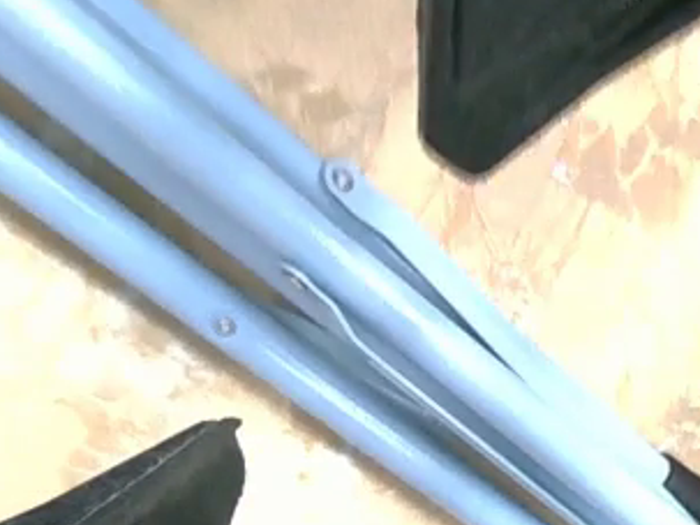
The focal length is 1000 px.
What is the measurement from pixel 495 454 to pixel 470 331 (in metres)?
0.033

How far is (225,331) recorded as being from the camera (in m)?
0.245

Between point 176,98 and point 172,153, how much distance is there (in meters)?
0.012

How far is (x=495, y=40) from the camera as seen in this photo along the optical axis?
146mm

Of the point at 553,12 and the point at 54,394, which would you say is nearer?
the point at 553,12

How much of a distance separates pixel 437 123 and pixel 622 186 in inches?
7.18

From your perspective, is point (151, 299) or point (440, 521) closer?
point (151, 299)

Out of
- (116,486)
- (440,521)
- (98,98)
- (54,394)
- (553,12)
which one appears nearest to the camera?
(116,486)

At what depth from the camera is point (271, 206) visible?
0.230 metres

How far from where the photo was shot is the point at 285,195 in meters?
0.232

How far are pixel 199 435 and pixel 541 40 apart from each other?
0.074 meters

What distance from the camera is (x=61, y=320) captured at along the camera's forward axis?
24.5cm

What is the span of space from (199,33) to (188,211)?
59 millimetres

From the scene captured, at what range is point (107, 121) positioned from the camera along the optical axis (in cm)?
22.2

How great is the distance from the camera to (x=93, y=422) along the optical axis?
244mm

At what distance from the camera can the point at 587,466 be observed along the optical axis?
0.825ft

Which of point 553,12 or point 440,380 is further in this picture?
point 440,380

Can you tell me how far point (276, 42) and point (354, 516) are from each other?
12.7 cm

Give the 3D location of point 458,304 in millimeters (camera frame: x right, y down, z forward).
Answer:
(28, 10, 252)

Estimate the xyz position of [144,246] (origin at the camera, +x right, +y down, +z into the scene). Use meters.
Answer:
(-0.044, -0.004, 0.239)

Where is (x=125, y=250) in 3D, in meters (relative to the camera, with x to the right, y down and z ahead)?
(-0.048, -0.002, 0.238)

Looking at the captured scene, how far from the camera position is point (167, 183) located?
0.756 ft

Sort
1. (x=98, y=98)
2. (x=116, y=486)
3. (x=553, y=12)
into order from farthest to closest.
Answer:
(x=98, y=98) > (x=553, y=12) > (x=116, y=486)
